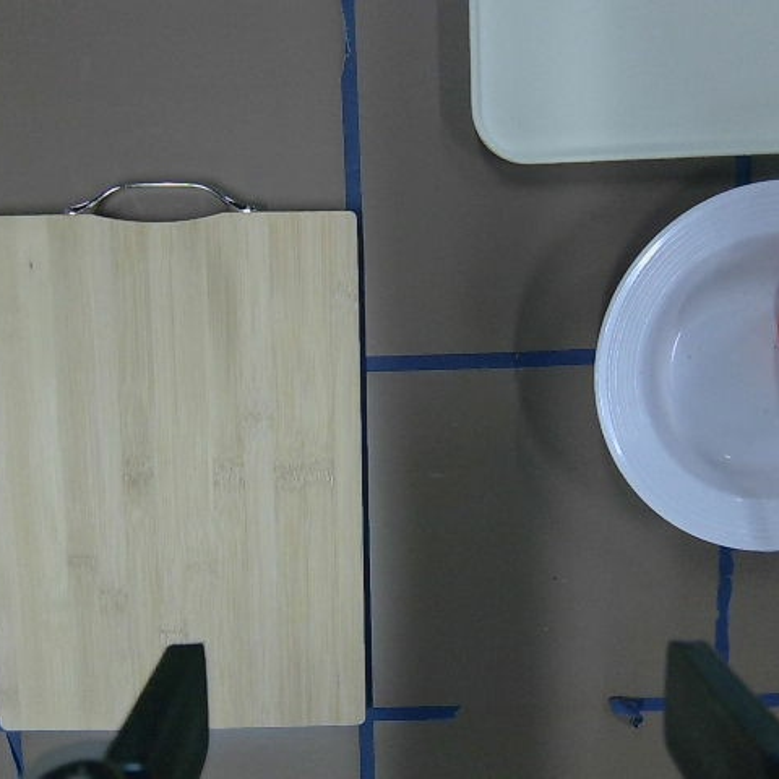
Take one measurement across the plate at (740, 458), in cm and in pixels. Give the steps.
Actual size ≈ 21.8 cm
Edge pixels: (740, 187), (740, 547)
Apparent size = 547 - 187 = 360 px
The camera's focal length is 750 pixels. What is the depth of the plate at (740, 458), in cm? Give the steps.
Depth = focal length · actual size / apparent size = 750 · 21.8 / 360 = 45.4 cm
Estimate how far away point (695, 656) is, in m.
0.136
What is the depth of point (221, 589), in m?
0.483
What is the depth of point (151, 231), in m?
0.449
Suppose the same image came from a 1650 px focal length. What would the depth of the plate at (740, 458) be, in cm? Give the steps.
Depth = focal length · actual size / apparent size = 1650 · 21.8 / 360 = 99.9 cm
